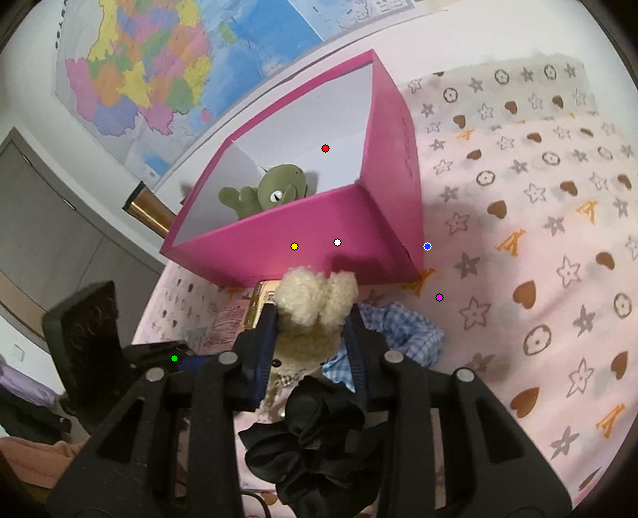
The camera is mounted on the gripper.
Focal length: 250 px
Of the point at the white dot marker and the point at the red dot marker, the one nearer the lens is the point at the white dot marker.
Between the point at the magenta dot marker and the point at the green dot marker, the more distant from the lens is the point at the green dot marker.
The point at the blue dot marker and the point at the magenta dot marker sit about 1.8 in from each other.
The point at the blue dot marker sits 7.0 in from the camera.
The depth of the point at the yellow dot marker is 6.5 in.
